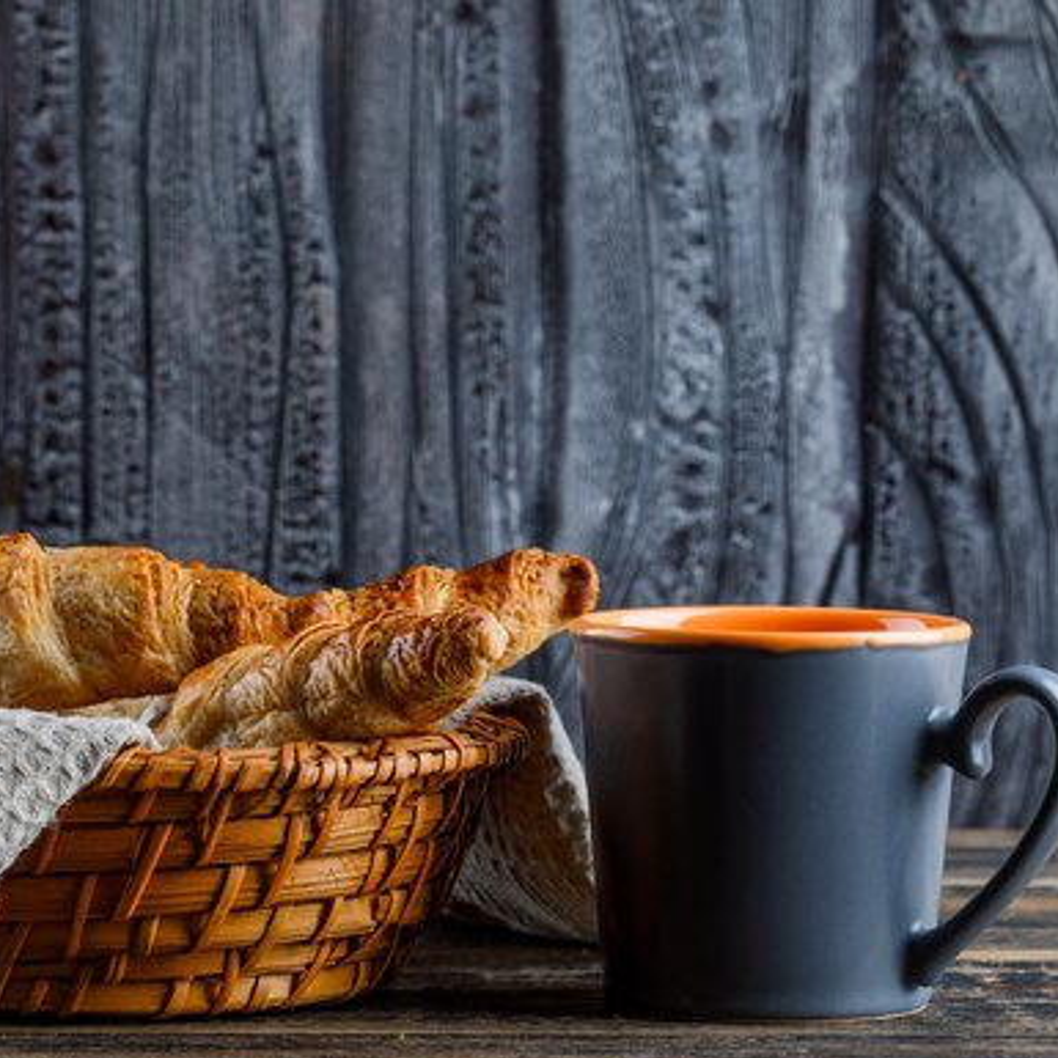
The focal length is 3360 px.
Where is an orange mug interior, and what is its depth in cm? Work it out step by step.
Pixel: (770, 627)
Endpoints: (572, 625), (971, 630)
Size in the image = sqrt((971 - 572)**2 + (630 - 625)**2) = 399 px
True size ~ 9.9 cm
Depth = focal length * true size / size in the image = 3360 * 9.9 / 399 = 83.4 cm
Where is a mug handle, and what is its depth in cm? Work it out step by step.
Pixel: (976, 762)
Endpoints: (932, 982), (1048, 671)
Size in the image = sqrt((1048 - 932)**2 + (982 - 671)**2) = 332 px
True size ~ 7.7 cm
Depth = focal length * true size / size in the image = 3360 * 7.7 / 332 = 77.9 cm
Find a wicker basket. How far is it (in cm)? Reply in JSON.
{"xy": [223, 880], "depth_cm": 79.5}
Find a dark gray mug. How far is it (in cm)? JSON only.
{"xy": [795, 801], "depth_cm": 78.4}
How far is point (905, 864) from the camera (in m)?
0.792
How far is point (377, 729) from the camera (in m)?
0.809
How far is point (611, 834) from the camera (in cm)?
81.1
